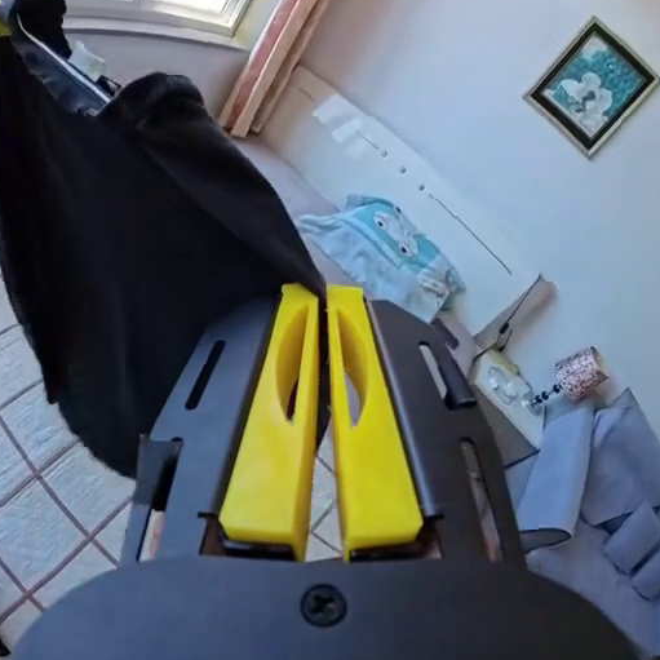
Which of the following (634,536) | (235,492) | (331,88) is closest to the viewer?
(235,492)

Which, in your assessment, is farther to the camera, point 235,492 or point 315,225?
point 315,225

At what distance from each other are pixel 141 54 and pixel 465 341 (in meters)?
2.210

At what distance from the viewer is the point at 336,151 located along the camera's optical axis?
2077 mm

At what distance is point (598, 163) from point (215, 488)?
7.452 ft

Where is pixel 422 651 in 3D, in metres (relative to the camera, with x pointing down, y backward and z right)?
(0.045, -0.038, 0.013)

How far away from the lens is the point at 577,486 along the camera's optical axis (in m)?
1.365

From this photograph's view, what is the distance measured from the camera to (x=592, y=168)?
5.089ft

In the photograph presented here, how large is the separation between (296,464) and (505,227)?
2163mm

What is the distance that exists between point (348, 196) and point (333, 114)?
53.7cm

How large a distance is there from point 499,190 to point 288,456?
2.152 metres

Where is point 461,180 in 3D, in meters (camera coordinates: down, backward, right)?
(-0.852, -1.889, 0.747)

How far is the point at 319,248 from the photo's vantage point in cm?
172.2

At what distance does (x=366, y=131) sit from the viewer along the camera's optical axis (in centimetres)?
196.7

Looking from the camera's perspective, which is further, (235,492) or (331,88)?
(331,88)

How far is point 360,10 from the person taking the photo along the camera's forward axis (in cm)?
164.3

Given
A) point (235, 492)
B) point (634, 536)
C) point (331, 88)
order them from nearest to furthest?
1. point (235, 492)
2. point (634, 536)
3. point (331, 88)

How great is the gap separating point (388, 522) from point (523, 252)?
2.188 meters

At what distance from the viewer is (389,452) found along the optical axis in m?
0.072

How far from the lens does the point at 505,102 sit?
1.614 m

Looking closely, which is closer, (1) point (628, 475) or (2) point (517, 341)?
(1) point (628, 475)

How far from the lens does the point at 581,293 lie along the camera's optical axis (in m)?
1.815

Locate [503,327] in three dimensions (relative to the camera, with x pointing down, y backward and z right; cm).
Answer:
(-1.7, -205.7, 104.8)
